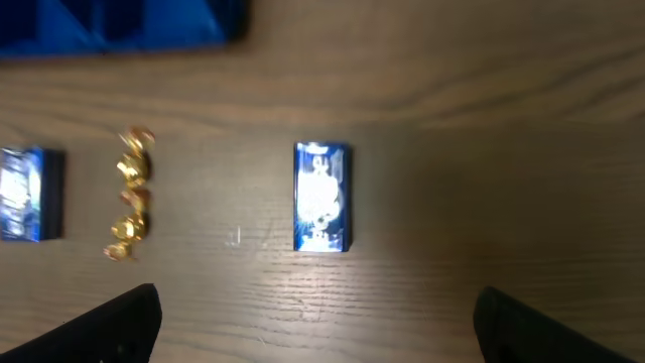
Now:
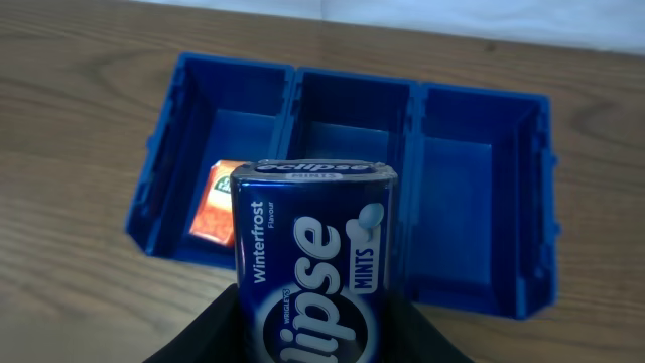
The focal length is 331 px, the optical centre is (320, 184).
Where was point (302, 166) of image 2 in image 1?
moved
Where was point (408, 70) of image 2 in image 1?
out of view
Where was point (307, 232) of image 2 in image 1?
moved
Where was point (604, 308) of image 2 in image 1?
[360, 24]
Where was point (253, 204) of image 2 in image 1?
moved
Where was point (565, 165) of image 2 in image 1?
out of view
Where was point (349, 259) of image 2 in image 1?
moved
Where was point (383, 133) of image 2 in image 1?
out of view
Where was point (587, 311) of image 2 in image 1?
[341, 31]
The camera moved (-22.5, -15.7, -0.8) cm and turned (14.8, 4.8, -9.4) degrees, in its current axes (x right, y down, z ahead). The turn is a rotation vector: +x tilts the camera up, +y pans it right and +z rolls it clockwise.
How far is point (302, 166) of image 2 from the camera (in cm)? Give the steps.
Match in image 1: it moved, so can't triangulate
Depth by eye ≈ 8.7 cm
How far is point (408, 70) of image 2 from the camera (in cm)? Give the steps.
Match in image 1: out of view, so can't triangulate
Depth by eye ≈ 36.2 cm
